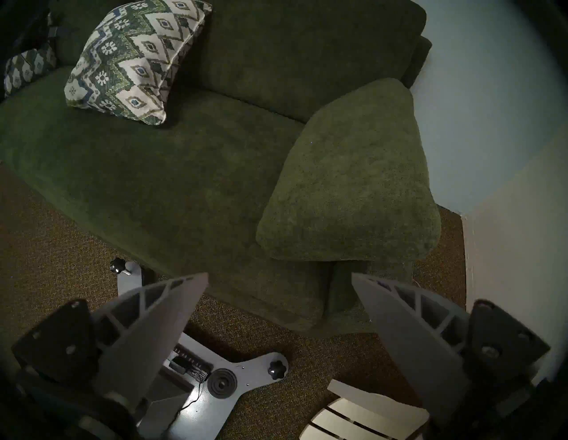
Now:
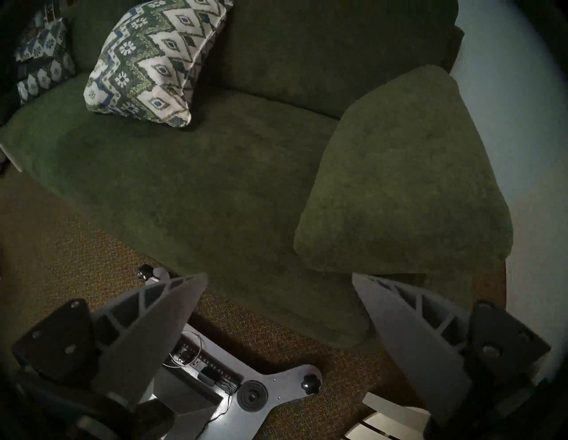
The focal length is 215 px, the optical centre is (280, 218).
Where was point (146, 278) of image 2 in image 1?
[118, 271]
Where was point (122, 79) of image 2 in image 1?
[102, 77]
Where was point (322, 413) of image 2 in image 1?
[290, 400]
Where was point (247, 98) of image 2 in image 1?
[221, 100]
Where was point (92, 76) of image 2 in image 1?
[74, 73]
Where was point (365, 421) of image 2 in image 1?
[330, 406]
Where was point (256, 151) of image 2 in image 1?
[227, 151]
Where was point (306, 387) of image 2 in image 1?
[273, 372]
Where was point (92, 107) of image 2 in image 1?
[72, 103]
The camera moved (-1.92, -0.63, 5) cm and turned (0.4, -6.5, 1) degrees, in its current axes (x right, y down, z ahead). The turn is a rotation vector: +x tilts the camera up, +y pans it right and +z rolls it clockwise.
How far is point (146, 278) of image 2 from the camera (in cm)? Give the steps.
In image 1: (118, 271)
Lens distortion: too large to triangulate
Depth by eye ≈ 71.4 cm
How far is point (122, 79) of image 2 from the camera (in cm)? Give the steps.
In image 1: (102, 77)
Lens distortion: too large to triangulate
Depth by eye ≈ 46.2 cm
